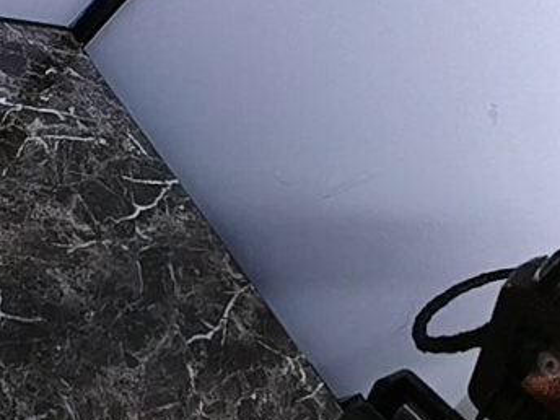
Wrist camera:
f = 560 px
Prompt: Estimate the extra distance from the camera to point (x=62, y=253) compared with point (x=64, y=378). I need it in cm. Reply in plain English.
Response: Relative to point (x=64, y=378), point (x=62, y=253) is further back by 8.7 centimetres.

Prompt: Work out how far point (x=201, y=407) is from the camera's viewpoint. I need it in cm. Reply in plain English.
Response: From the lens, point (x=201, y=407) is about 51.7 centimetres away.

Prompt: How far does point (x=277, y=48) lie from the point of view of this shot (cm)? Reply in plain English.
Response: The camera sees point (x=277, y=48) at a depth of 77.4 centimetres.

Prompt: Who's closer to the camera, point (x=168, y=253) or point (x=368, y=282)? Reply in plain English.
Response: Between point (x=168, y=253) and point (x=368, y=282), the lens is nearest to point (x=168, y=253).

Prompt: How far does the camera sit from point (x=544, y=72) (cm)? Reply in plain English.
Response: Measured from the camera, point (x=544, y=72) is 66.1 centimetres away.

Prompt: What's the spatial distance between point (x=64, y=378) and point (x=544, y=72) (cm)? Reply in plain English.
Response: The distance of point (x=64, y=378) from point (x=544, y=72) is about 65.5 centimetres.

